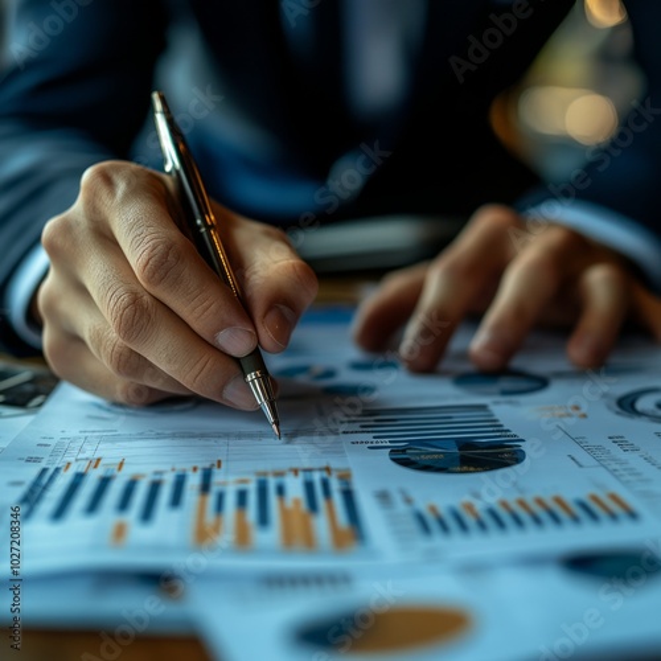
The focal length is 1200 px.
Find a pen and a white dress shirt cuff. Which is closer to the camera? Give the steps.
Pen: at (208, 239), depth ≈ 42.6 cm
White dress shirt cuff: at (25, 295), depth ≈ 49.8 cm
Compare the depths: 42.6 < 49.8
Closer: pen
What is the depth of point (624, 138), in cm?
63.2
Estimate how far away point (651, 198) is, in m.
0.605
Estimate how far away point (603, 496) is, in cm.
36.2
